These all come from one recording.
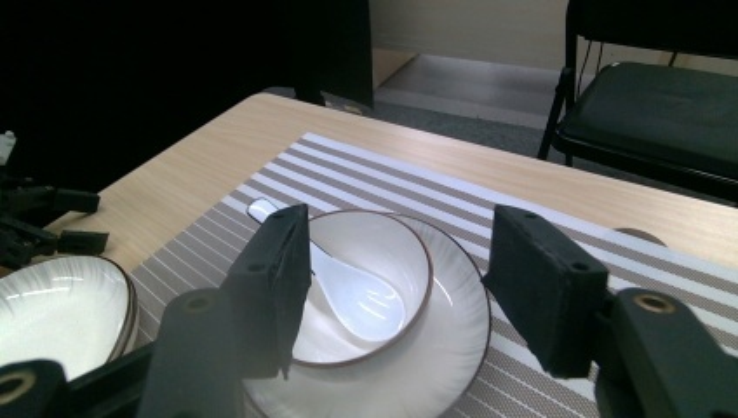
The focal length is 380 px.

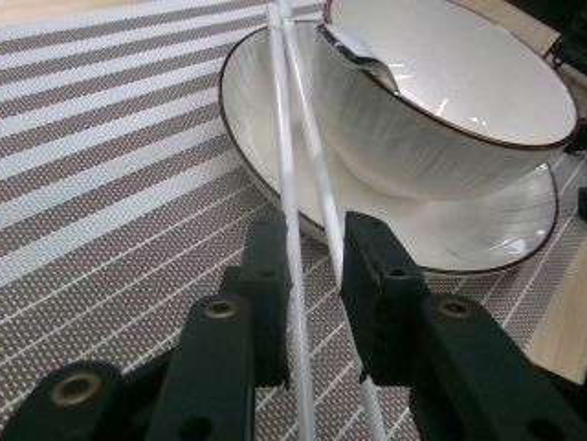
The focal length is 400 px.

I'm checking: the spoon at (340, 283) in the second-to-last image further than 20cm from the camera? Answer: yep
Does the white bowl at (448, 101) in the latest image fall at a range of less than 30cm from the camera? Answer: yep
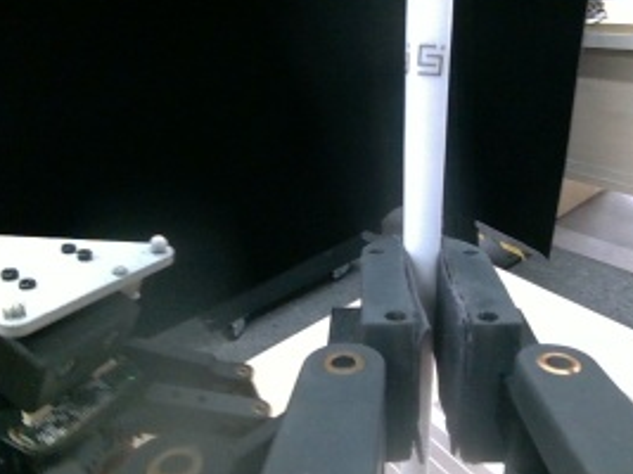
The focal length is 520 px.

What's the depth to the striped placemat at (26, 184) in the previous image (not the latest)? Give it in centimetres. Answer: 15.8
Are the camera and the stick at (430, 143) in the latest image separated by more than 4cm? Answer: yep
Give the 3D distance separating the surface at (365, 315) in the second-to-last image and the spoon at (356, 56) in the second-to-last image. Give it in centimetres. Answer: 7.1
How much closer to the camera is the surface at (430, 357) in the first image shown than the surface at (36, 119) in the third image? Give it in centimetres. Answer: 83.6
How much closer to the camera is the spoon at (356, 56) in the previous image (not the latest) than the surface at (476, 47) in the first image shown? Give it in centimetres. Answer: 136.2
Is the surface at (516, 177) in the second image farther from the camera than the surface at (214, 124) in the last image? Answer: nope
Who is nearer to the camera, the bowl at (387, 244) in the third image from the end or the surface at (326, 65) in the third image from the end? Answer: bowl at (387, 244) in the third image from the end
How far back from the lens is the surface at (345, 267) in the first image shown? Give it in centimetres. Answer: 26.8
